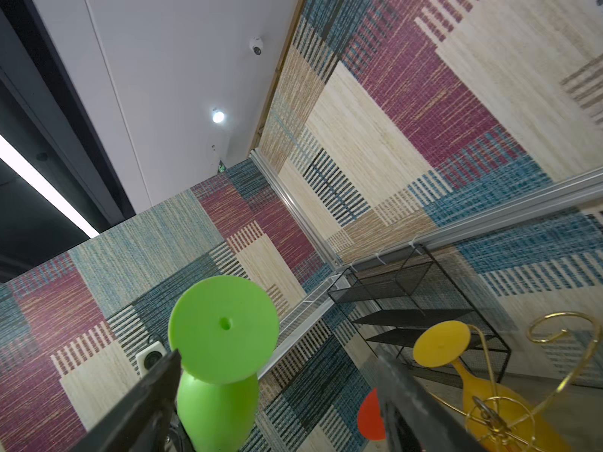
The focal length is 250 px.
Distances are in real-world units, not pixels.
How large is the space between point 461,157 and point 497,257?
22.3cm

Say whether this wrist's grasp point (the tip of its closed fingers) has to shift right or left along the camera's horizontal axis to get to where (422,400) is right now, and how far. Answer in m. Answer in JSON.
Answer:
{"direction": "right", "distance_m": 0.043}

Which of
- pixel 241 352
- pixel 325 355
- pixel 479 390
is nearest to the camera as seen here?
pixel 241 352

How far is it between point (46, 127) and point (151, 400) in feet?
9.626

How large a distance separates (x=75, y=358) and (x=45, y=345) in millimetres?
79

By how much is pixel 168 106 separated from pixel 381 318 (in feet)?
7.166

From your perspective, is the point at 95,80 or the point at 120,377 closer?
the point at 120,377

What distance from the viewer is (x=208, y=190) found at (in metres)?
0.895

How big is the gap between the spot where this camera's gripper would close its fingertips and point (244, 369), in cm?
8.0

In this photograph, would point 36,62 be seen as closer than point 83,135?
Yes

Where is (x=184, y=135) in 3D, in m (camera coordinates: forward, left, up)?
(2.411, 1.168, 0.845)

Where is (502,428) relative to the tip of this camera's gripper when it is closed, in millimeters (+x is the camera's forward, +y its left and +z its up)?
(148, -184, -116)

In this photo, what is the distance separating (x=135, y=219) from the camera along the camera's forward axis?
76.2cm

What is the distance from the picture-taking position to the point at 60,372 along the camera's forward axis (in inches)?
23.06

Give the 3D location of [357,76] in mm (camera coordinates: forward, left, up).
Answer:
(563, -119, 304)

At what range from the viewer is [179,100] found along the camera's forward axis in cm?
204.0

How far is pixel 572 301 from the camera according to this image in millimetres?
530

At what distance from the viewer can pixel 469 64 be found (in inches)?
17.21

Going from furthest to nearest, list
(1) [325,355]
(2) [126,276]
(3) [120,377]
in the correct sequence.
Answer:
(1) [325,355] > (2) [126,276] > (3) [120,377]

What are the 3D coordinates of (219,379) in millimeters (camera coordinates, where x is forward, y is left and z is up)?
(151, 50, -87)

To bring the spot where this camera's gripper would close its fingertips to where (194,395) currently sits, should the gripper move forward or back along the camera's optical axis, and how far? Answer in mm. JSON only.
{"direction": "forward", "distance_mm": 114}

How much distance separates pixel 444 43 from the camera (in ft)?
1.449

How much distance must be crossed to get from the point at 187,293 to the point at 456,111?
530 millimetres

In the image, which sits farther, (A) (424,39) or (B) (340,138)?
(B) (340,138)

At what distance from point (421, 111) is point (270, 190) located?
1.983 ft

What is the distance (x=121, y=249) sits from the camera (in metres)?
0.721

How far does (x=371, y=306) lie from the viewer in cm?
95.0
